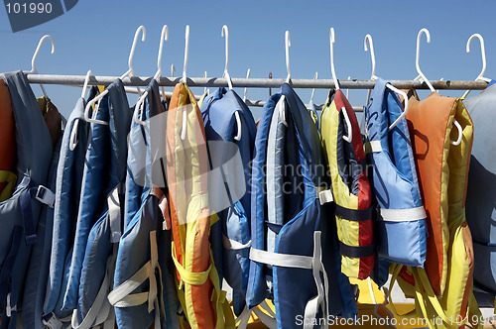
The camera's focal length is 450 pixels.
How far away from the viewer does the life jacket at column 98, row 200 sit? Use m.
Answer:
1.051 m
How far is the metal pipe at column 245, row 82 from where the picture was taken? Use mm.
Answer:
1119 mm
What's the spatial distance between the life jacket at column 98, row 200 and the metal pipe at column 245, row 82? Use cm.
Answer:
44.8 cm
